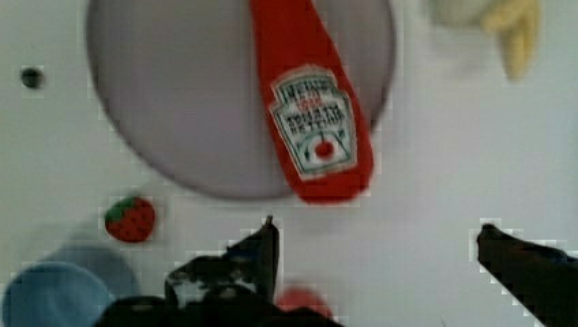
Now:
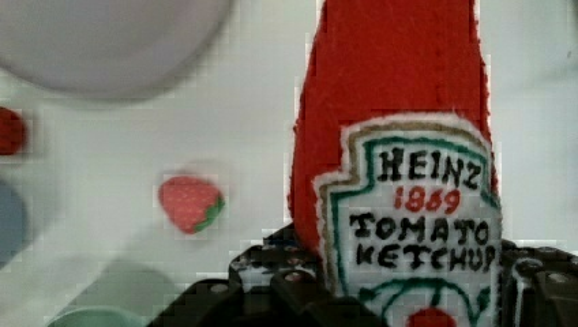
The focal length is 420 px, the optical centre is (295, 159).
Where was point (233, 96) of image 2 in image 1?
out of view
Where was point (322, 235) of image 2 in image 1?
moved
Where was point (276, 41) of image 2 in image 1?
out of view
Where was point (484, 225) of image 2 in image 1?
moved
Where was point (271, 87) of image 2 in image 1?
out of view
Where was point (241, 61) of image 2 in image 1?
out of view
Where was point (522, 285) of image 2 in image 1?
on the gripper
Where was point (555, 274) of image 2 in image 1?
on the gripper
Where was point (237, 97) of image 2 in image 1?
out of view
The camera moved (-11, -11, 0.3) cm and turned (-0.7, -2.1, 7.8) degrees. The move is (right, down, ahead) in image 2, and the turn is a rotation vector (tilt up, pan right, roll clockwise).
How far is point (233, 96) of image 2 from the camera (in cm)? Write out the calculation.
Same point in image 1: out of view, so can't triangulate
Estimated depth ≈ 37.7 cm
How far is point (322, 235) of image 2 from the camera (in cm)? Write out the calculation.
Same point in image 1: it moved, so can't triangulate
Estimated depth ≈ 13.0 cm
